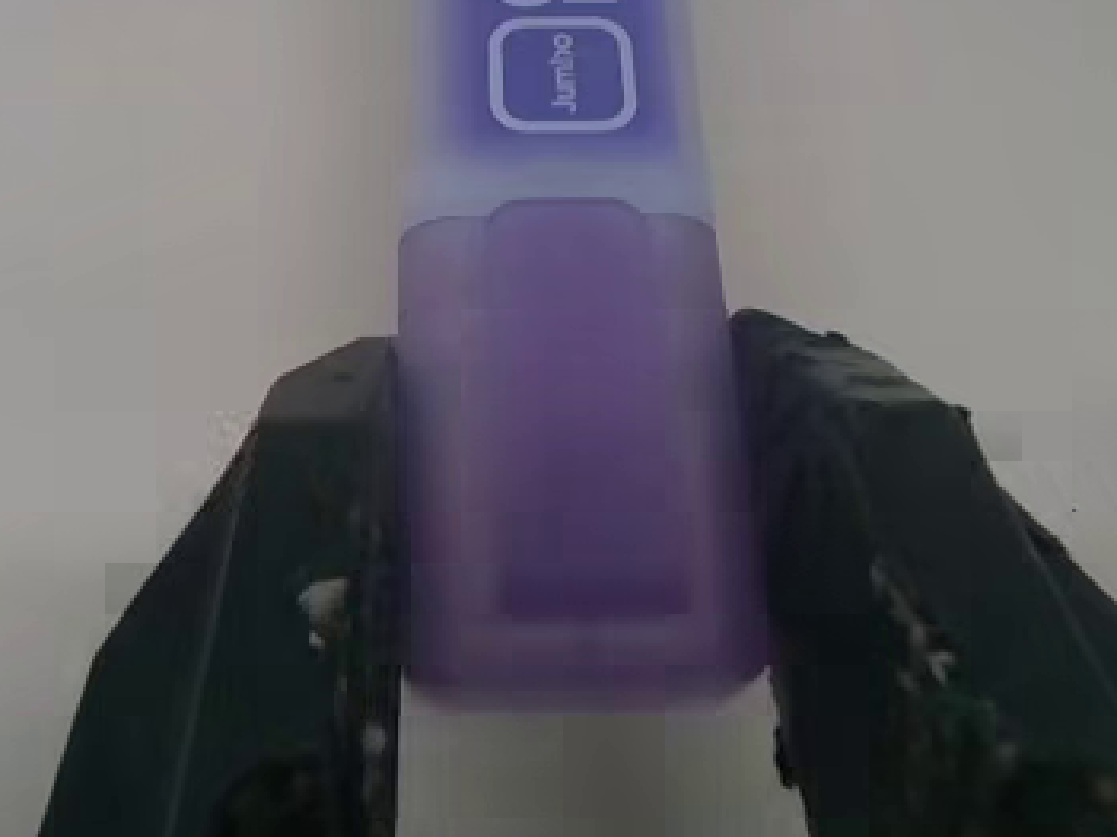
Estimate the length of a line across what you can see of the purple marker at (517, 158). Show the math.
True size ≈ 2.2 cm
Opposite edges: (414, 162), (700, 151)
Size in pixels = √((700 − 414)² + (162 − 151)²) = 286 px
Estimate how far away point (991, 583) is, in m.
0.06
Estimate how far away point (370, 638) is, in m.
0.07
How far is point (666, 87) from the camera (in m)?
0.10
